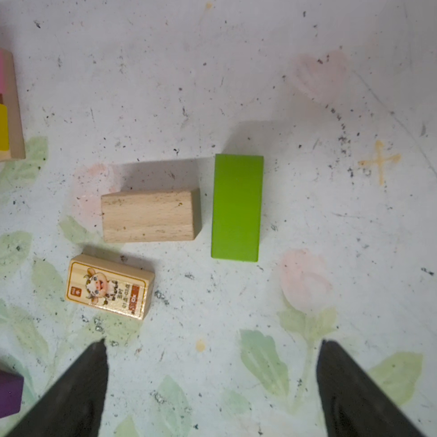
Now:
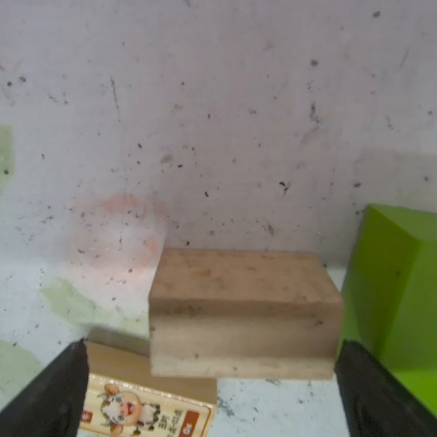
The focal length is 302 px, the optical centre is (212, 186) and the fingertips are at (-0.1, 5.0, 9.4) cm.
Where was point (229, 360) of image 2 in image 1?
[140, 229]
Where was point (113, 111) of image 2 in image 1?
[92, 123]
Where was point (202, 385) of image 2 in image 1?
[141, 270]
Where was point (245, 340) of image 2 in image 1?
[146, 216]
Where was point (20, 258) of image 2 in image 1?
[49, 205]
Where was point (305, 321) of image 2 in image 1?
[173, 203]
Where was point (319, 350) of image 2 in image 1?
[183, 220]
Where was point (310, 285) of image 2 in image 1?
[180, 189]
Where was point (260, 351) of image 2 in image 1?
[154, 222]
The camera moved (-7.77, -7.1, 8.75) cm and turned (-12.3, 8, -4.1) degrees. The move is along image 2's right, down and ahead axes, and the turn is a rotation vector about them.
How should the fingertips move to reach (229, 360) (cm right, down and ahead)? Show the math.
In image 1: (140, 229)
Lens distortion: small
With the camera's turn undone = (140, 229) rotated by (12.3, -8, 4.1) degrees = (93, 157)
Shift in y = 157 − 360 = -203 px
Pixels from centre = 157 − 186 = -29 px
Depth = (focal length × move down − pixels from centre × move ahead) / shift = (302 × (-7.1) − (-29) × 8.75) / (-203) = (-2144.2 − (-253.75)) / (-203) = -1890.45 / (-203) = 9.3 cm
Right of the camera ≈ 0.5 cm
Down from the camera ≈ 5.0 cm
Offset = (right, down, depth) − fingertips = (0.5, 5.0, 9.3) − (-0.1, 5.0, 9.4) = (0.6, 0.0, -0.1) cm
Between the fingers? yes
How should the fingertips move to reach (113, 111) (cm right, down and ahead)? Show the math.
In image 1: (92, 123)
Lens distortion: small
With the camera's turn undone = (92, 123) rotated by (12.3, -8, 4.1) degrees = (36, 32)
Shift in y = 32 − 111 = -79 px
Pixels from centre = 32 − 186 = -154 px
Depth = (focal length × move down − pixels from centre × move ahead) / shift = (302 × (-7.1) − (-154) × 8.75) / (-79) = (-2144.2 − (-1347.5)) / (-79) = -796.7 / (-79) = 10.1 cm
Right of the camera = (x − centre x) × depth / focal length = (113 − 212) × 10.1 / 302 = -3.3 cm
Down from the camera = (y − centre y) × depth / focal length = (111 − 186) × 10.1 / 302 = -2.5 cm
Offset = (right, down, depth) − fingertips = (-3.3, -2.5, 10.1) − (-0.1, 5.0, 9.4) = (-3.2, -7.5, 0.7) cm
Between the fingers? no
